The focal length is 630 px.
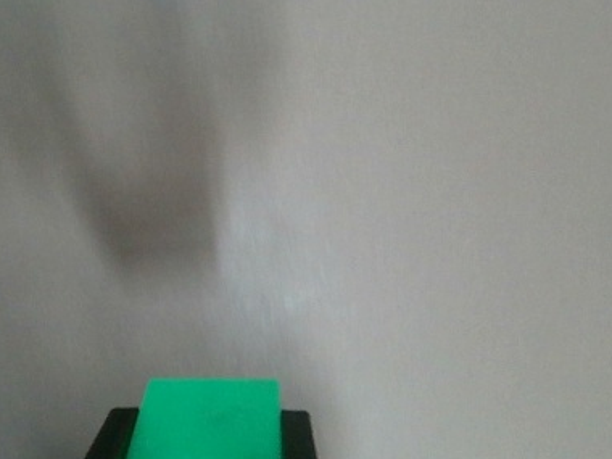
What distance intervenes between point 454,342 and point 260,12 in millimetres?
155

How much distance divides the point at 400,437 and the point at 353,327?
61 mm

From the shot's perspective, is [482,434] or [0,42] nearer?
[0,42]

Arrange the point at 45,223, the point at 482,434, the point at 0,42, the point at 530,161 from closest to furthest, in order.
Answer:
the point at 0,42
the point at 45,223
the point at 530,161
the point at 482,434

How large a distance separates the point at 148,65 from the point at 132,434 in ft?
0.41

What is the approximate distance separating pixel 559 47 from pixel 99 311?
19.7cm

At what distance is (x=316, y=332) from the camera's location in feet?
0.84

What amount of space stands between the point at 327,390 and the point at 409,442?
0.158ft

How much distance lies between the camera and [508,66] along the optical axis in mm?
233

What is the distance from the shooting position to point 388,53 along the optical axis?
0.22 meters

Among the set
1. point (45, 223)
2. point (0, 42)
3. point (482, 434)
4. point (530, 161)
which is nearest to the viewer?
point (0, 42)

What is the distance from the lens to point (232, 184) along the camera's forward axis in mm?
230

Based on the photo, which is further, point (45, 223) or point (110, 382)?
point (110, 382)

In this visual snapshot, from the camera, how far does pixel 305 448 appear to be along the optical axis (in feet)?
0.45

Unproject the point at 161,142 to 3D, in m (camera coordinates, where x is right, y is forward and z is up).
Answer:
(-0.052, 0.220, 0.031)

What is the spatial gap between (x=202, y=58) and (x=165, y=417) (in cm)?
12.6

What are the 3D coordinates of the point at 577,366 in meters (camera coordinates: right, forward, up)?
(0.118, 0.283, -0.060)

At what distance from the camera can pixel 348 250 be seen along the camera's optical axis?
24.7 centimetres

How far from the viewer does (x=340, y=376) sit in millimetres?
265

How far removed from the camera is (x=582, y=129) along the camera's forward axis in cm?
24.6

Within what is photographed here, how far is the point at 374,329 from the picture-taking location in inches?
10.25

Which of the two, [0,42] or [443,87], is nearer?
[0,42]

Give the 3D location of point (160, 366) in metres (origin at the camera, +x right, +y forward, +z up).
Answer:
(-0.060, 0.249, -0.056)
